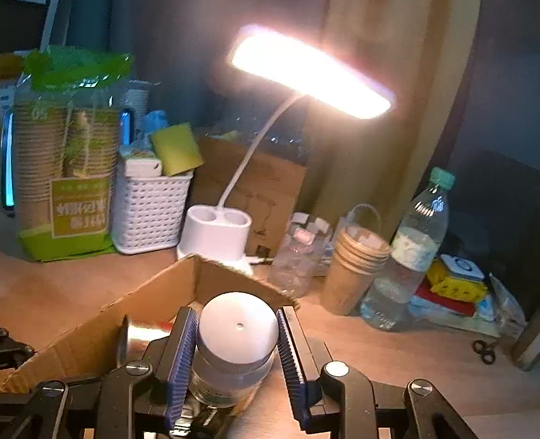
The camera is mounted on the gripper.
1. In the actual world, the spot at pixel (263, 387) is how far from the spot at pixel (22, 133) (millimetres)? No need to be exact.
371
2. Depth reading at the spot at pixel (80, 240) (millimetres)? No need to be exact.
311
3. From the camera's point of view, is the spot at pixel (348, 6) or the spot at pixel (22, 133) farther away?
spot at pixel (348, 6)
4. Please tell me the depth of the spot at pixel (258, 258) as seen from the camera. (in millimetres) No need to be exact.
443
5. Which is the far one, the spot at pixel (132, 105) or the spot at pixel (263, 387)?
spot at pixel (132, 105)
